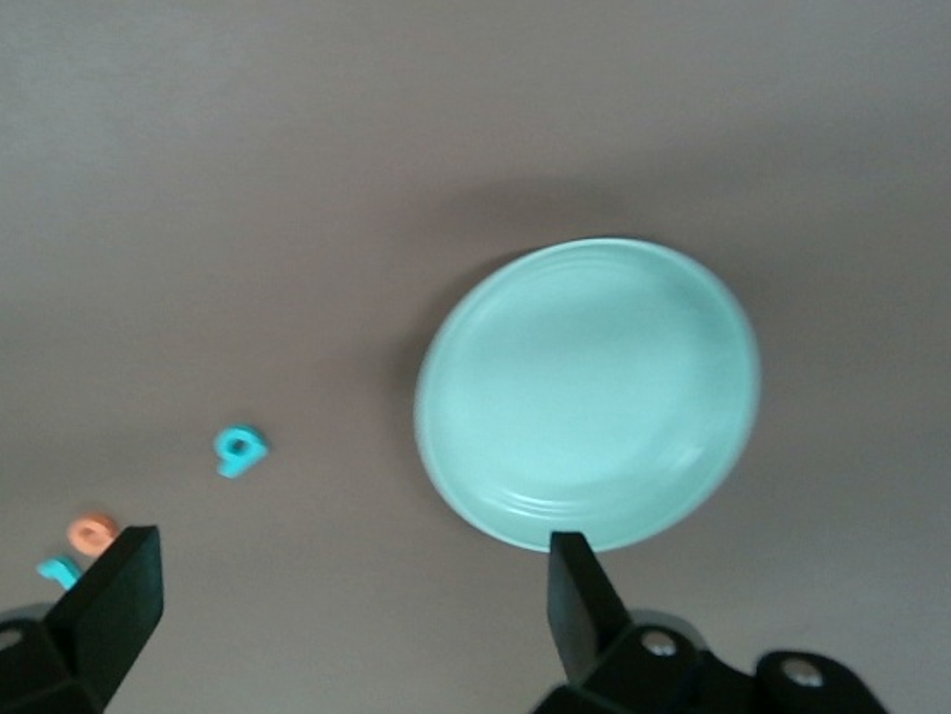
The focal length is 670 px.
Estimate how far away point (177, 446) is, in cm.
40.7
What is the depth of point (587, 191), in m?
0.375
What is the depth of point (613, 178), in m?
0.374
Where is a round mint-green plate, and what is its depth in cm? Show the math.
Position in the image: (590, 386)
Edges: (417, 394), (757, 394)
Size in pixels = 757 - 417 = 340 px
Real size ≈ 20.0 cm
Distance = focal length · real size / size in pixels = 670 · 20.0 / 340 = 39.4 cm
